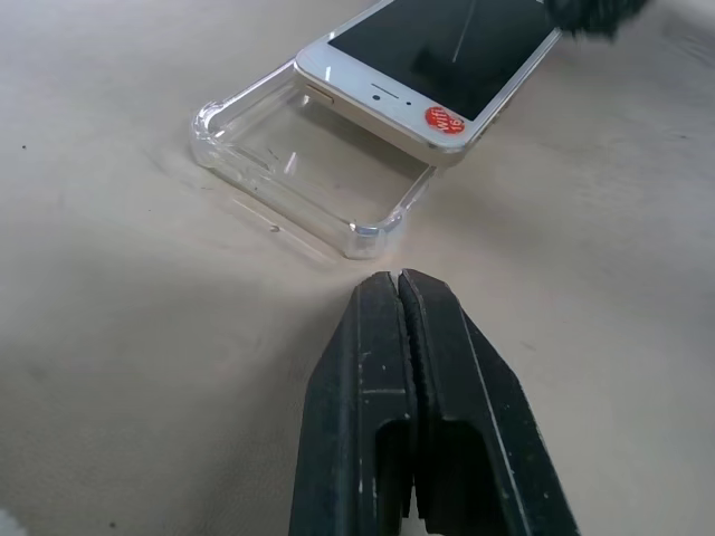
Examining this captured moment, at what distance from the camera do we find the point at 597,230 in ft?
0.41

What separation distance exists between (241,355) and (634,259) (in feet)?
0.35

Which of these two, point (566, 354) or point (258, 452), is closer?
point (258, 452)

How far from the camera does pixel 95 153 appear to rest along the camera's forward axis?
108 mm

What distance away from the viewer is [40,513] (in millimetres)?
69

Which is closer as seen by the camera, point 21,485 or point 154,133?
point 21,485

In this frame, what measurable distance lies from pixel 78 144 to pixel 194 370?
2.64 inches

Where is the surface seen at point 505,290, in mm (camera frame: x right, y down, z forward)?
(36, 5, 107)

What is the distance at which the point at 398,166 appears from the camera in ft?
0.40

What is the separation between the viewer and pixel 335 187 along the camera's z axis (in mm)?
116

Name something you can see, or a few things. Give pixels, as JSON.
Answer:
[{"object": "white smartphone", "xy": [435, 56]}, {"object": "clear plastic phone case", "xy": [302, 168]}]

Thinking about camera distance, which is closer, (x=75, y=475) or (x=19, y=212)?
(x=75, y=475)

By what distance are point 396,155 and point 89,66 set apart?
3.52 inches

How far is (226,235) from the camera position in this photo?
0.338 ft

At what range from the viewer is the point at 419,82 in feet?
0.40

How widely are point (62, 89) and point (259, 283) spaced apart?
0.258ft

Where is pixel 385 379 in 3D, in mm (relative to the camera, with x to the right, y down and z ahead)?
(4, 15, 61)

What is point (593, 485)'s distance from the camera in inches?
3.30
